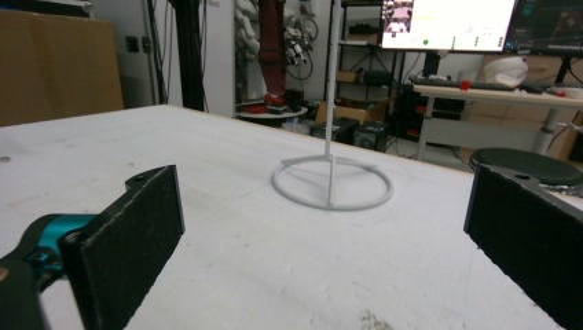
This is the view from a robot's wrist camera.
**Question:** Camera-to-spot at [385, 68] range? Report lengths in m.
**Answer:** 3.046

**Question:** The spot at [195, 113] and the spot at [525, 33]: distance? Report lengths in m.
**Answer:** 1.591

**Question:** what is distance of the spot at [195, 113] to the camera
Report lengths in m.
**Answer:** 0.637

**Question:** From the spot at [76, 164], how far is the spot at [354, 161]? Report lengths in m.
**Answer:** 0.348

**Question:** What's the distance from my viewpoint to the spot at [525, 33]? Report lengths in m.
**Answer:** 1.390

**Question:** What depth would a depth sensor at the camera report for the spot at [235, 274]? Report lengths in m.
**Answer:** 0.201

**Question:** How far do you reckon the spot at [385, 68] is from the spot at [535, 239]? Report lengths in m.
**Answer:** 3.273

